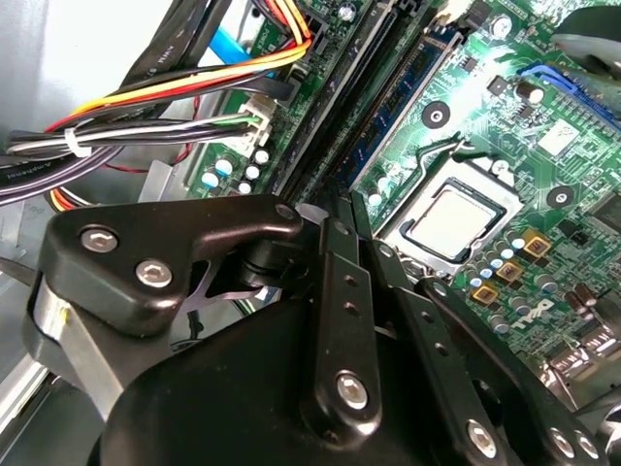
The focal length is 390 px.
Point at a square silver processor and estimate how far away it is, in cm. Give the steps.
Location: (460, 208)
Endpoints: (414, 260), (488, 173)
Apparent size = sqrt((488 - 414)^2 + (260 - 173)^2) = 114 px
Real size ≈ 5.5 cm
Distance = focal length * real size / apparent size = 390 * 5.5 / 114 = 18.8 cm
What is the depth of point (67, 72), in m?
0.181
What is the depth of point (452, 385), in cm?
7.6
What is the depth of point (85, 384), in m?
0.071
